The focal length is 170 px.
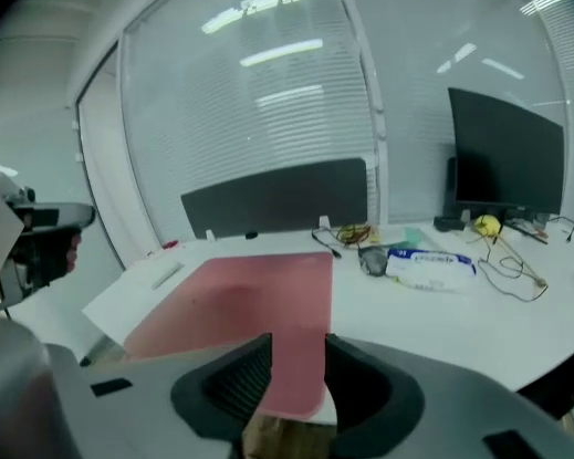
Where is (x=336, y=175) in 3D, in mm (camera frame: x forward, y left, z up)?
(538, -163, 184)

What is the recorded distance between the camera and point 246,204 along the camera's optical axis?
660mm

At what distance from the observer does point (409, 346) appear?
15.9 cm

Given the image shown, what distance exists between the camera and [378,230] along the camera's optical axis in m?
0.493

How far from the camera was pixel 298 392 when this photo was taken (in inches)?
5.74

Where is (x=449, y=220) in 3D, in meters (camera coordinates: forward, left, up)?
(0.361, -0.466, 0.041)

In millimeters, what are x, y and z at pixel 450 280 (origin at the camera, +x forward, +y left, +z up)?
(201, -280, -79)

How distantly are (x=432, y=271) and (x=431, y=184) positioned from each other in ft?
1.451

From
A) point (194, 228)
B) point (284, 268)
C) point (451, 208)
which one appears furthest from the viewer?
point (194, 228)

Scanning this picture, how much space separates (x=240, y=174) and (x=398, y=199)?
618 millimetres

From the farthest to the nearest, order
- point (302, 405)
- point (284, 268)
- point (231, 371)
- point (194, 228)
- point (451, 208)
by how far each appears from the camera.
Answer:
point (194, 228), point (451, 208), point (284, 268), point (302, 405), point (231, 371)

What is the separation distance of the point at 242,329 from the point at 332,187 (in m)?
0.495

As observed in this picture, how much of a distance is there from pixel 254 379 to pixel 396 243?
41.7 cm

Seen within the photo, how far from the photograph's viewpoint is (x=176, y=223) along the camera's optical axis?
2.763ft

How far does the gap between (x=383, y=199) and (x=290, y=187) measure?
336 mm

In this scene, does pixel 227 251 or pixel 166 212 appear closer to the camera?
pixel 227 251

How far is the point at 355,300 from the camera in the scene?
10.59 inches

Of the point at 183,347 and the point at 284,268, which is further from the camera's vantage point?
the point at 284,268

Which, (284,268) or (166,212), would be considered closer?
(284,268)

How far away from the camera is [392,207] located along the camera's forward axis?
1.819 feet

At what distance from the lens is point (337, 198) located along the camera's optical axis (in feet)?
1.850

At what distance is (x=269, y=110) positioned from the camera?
55.5 centimetres

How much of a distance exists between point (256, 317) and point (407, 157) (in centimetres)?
66.7
